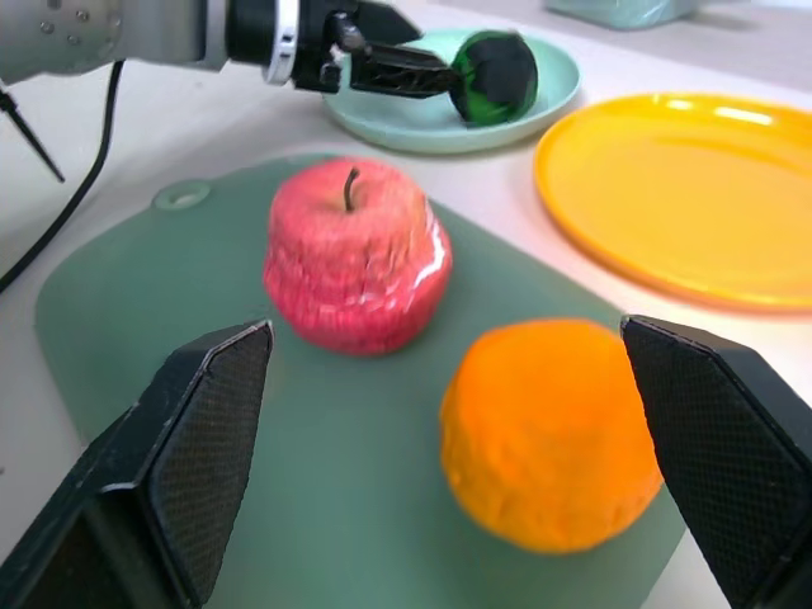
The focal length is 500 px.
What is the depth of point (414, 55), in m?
0.30
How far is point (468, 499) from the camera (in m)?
0.14
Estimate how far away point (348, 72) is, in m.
0.31
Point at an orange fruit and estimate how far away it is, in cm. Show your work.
Pixel: (551, 432)
Endpoints: (512, 325), (574, 550)
Apparent size = √((574 − 512)² + (550 − 325)²) = 233 px
Actual size ≈ 6.4 cm
Distance = focal length × actual size ÷ apparent size = 500 × 6.4 ÷ 233 = 13.7 cm
